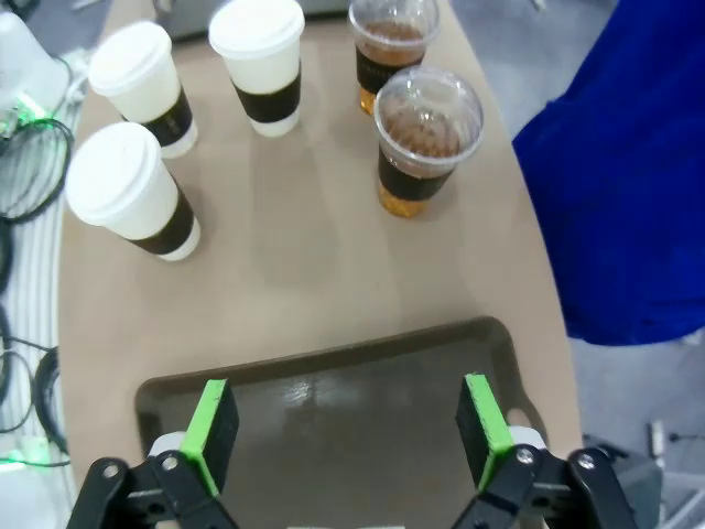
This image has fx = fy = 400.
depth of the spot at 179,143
42.4 cm
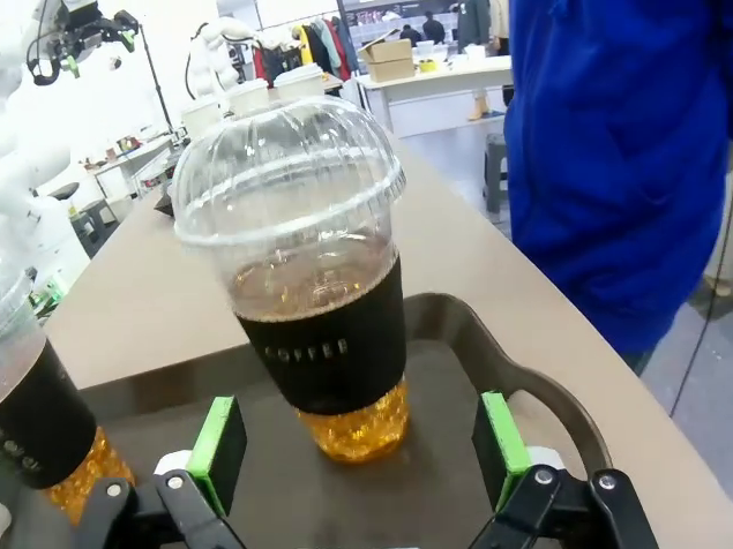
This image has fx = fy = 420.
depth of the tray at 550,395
19.0 cm
